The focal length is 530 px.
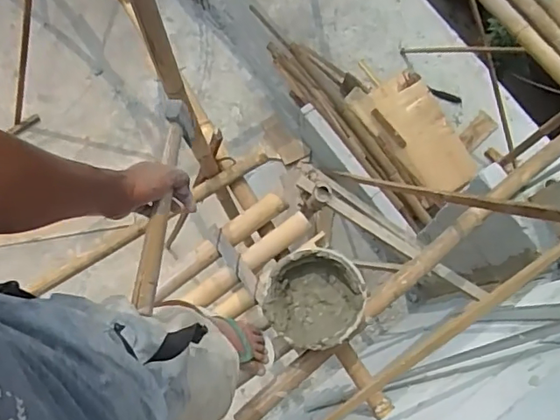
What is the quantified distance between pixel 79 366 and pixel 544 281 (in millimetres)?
1390

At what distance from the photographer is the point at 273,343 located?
137.1 centimetres

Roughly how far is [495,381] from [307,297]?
0.481 meters

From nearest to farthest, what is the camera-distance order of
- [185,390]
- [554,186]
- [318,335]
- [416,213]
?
1. [185,390]
2. [318,335]
3. [554,186]
4. [416,213]

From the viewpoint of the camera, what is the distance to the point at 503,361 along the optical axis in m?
1.111

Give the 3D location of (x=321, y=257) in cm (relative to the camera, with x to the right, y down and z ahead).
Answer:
(10.1, 11.6, 127.8)

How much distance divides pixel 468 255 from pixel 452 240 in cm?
74.3

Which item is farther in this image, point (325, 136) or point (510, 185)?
point (325, 136)

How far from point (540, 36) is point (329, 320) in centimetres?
107.4

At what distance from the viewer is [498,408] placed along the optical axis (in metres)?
0.918

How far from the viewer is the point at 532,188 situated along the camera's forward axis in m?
1.476

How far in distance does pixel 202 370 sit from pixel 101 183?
0.264 meters

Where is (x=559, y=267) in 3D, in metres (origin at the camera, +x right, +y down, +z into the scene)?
(0.792, 0.163, 1.456)

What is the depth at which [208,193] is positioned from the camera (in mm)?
1520

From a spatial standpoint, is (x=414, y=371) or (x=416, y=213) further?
(x=416, y=213)

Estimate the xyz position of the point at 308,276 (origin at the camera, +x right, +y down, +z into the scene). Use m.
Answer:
(0.073, 0.168, 1.340)

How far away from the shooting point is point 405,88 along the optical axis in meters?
2.817

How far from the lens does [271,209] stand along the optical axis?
145.6cm

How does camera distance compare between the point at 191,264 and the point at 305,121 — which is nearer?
the point at 191,264

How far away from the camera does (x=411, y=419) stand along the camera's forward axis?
1.199 m

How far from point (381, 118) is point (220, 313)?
5.897 feet

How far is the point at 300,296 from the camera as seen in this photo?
132.7 centimetres

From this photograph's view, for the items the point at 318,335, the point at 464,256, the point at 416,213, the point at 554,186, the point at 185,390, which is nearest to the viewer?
the point at 185,390
